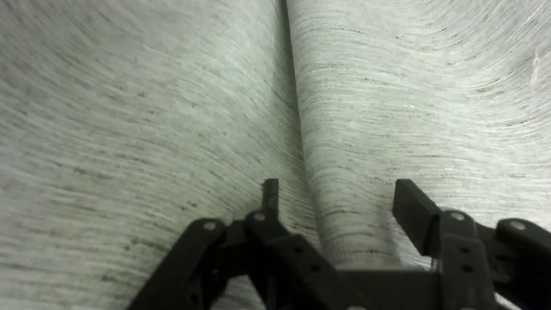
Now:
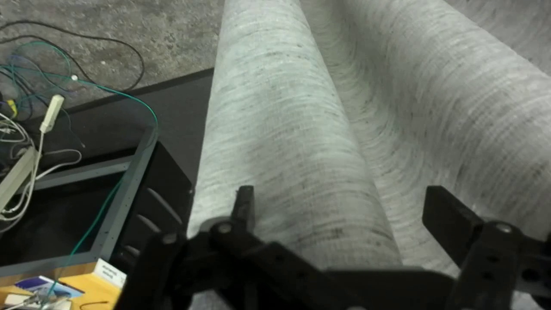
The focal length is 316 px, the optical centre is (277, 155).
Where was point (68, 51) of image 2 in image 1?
out of view
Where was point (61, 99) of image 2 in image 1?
out of view
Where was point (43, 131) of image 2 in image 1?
out of view
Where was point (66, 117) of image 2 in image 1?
out of view
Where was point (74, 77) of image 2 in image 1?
out of view
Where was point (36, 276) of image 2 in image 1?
out of view
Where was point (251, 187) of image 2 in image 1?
on the gripper
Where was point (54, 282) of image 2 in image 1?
out of view
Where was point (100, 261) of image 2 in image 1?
out of view
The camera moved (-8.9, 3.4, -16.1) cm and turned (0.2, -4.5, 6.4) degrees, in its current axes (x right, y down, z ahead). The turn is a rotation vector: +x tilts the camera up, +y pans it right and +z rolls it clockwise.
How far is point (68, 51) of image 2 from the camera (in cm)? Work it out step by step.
Same point in image 1: out of view, so can't triangulate
Depth by eye ≈ 138.5 cm
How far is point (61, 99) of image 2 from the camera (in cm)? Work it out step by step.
Same point in image 1: out of view, so can't triangulate
Depth by eye ≈ 154.4 cm
